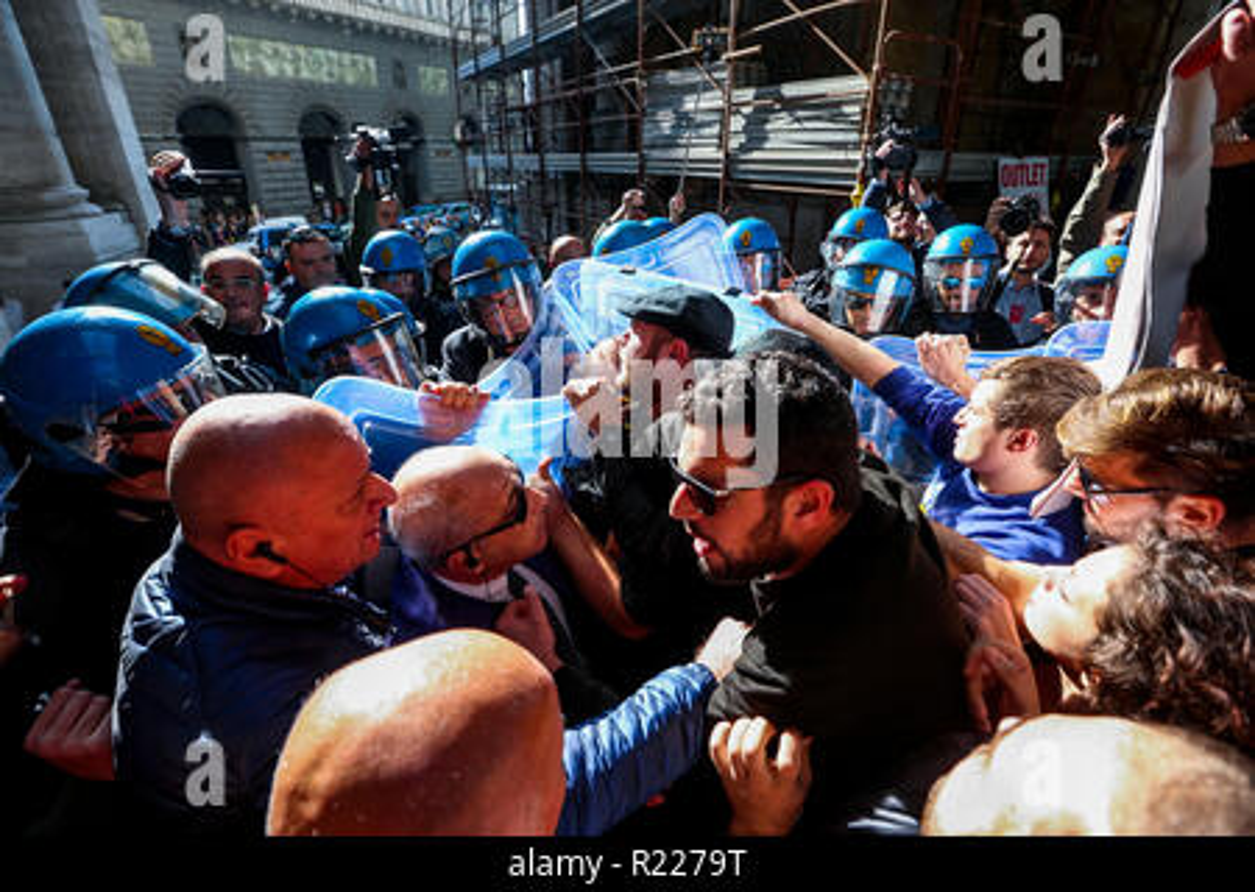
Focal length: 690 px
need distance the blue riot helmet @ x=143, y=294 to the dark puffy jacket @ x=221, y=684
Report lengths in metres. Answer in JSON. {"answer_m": 1.24}
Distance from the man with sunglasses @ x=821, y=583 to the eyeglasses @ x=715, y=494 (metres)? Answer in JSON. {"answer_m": 0.17}
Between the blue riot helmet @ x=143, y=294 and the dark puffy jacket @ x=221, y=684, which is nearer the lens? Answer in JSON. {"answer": "dark puffy jacket"}
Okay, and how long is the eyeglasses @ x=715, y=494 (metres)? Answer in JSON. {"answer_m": 0.17}
